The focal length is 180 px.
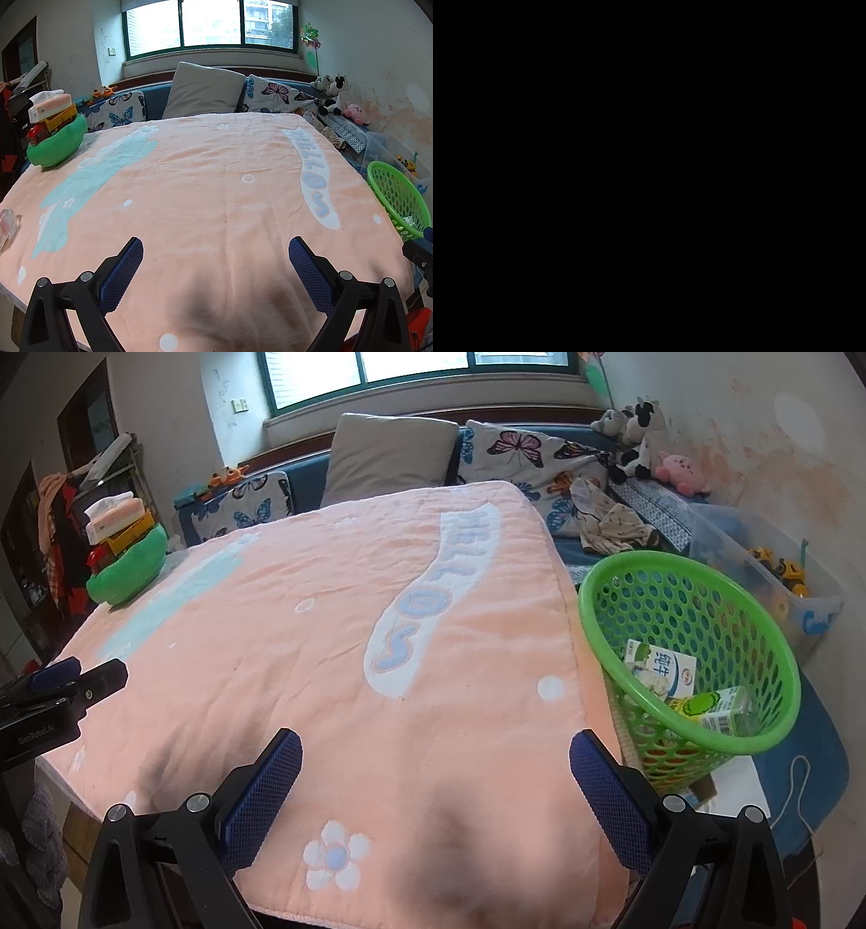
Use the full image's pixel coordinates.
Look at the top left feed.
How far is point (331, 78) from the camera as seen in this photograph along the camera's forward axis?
47.16 inches

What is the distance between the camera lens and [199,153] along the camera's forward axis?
427 mm

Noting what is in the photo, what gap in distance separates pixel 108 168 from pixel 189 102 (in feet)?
2.965

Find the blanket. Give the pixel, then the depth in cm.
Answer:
(215, 178), 34.9 cm

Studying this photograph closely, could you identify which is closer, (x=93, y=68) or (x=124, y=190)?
(x=124, y=190)

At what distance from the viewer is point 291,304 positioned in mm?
159

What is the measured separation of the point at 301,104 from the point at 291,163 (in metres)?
1.048

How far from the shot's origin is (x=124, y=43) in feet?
4.947

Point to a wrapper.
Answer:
[3, 228]

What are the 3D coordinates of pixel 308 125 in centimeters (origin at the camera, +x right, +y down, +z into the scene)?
(33.4, -19.0, 57.9)

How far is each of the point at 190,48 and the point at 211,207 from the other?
2.083 m

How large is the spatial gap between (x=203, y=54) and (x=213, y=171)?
1.816 m

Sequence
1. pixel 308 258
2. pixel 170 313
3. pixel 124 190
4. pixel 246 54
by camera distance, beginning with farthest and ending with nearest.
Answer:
pixel 246 54 > pixel 124 190 > pixel 170 313 > pixel 308 258

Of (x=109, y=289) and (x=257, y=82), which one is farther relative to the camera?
(x=257, y=82)

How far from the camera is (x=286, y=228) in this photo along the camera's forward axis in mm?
250

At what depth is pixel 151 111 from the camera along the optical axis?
1278mm

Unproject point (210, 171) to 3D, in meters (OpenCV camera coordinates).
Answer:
(-0.013, -0.009, 0.367)

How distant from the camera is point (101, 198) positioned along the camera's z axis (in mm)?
318

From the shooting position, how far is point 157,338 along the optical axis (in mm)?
132
